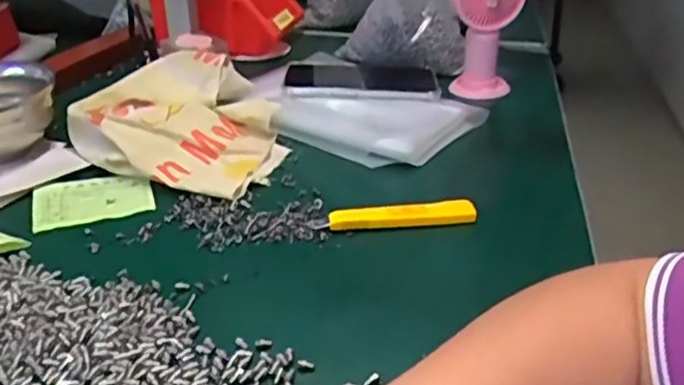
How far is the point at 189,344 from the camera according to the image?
393 millimetres

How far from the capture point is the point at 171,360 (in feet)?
1.25

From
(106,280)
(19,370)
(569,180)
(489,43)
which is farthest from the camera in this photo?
(489,43)

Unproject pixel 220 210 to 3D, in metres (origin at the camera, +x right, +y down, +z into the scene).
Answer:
(-0.100, 0.015, 0.522)

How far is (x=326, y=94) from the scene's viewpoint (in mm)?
683

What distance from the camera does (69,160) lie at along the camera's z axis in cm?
58.8

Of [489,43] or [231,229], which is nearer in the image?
[231,229]

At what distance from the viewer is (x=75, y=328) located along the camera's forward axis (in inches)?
15.59

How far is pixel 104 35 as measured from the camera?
90.6 centimetres

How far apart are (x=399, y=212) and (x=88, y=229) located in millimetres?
247

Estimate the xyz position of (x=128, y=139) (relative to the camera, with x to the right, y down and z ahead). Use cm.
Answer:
(-18.9, -4.7, 56.0)

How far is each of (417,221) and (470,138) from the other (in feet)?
0.47

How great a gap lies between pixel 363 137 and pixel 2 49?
50.9 centimetres

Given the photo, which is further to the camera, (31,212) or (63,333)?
(31,212)

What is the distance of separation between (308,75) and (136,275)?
0.39m

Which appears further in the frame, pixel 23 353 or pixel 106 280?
pixel 106 280

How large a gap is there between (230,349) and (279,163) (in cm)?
23.8

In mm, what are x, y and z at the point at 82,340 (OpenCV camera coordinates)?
(-160, 91, 391)

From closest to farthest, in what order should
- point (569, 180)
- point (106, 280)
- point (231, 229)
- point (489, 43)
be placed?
point (106, 280) → point (231, 229) → point (569, 180) → point (489, 43)

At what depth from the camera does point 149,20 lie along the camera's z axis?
0.86 m

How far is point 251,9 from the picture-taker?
798 millimetres

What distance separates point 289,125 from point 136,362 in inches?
13.07

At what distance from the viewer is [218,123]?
0.62m
